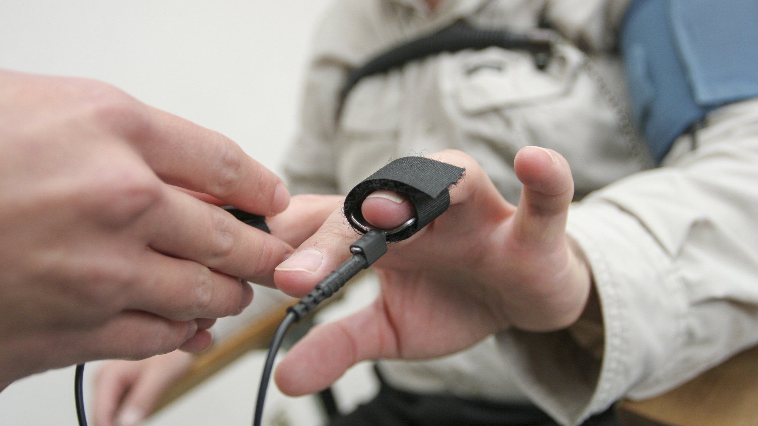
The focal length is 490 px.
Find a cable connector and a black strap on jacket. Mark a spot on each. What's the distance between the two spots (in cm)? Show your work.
Cable connector: at (344, 271), depth: about 17.4 cm
Black strap on jacket: at (449, 44), depth: about 42.0 cm
Gap in the image plane: about 18.1 cm
Depth gap = 42.0 - 17.4 = 24.6 cm
Total distance = sqrt(gap in the image plane^2 + depth gap^2) = sqrt(18.1^2 + 24.6^2) = 30.5 cm
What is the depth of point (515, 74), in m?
0.386
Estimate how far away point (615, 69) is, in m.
0.424
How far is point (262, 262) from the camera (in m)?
0.206
